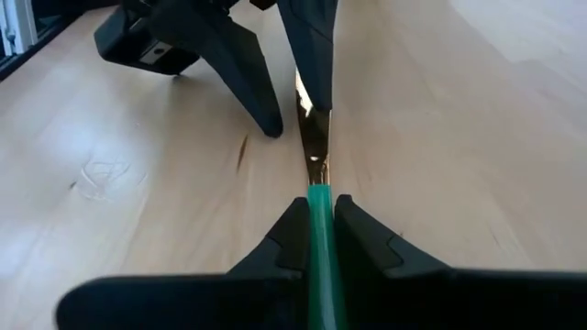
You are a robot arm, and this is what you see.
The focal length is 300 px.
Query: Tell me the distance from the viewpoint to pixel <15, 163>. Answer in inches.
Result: I'd estimate 7.0 in.
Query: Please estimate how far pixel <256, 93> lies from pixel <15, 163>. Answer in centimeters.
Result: approx 15.9 cm
